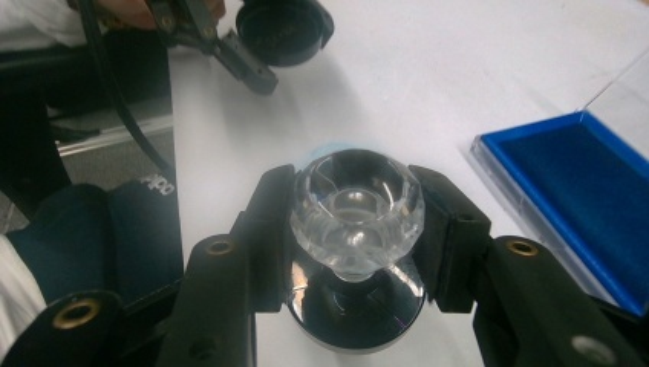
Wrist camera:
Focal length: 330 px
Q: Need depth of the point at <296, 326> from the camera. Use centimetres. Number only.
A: 16.4
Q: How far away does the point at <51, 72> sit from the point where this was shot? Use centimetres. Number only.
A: 28.2
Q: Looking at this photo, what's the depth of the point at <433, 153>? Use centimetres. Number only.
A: 23.2
